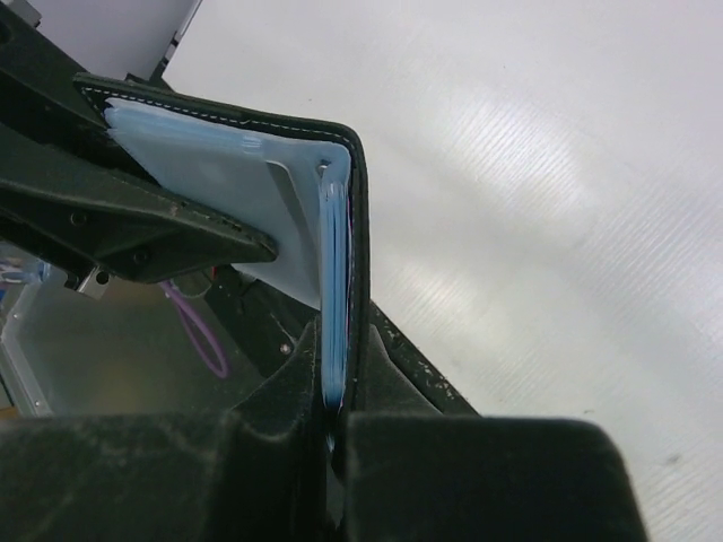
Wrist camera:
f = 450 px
### how much further back is the spot at (x=440, y=211) compared to the spot at (x=582, y=412)
0.062m.

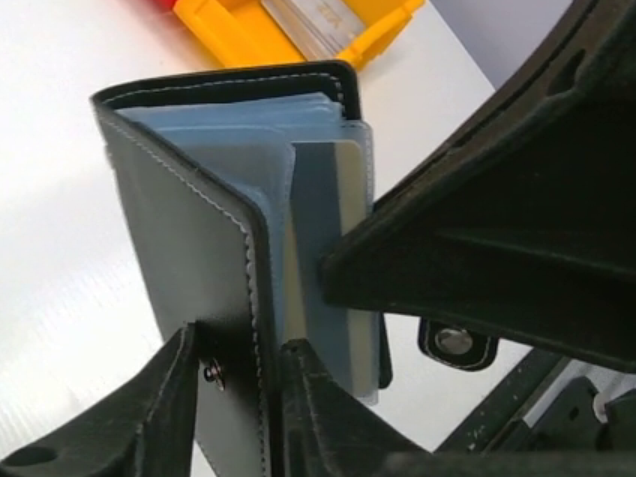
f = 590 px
### how much further back is the spot at (x=635, y=407) compared to the spot at (x=264, y=264)
0.268m.

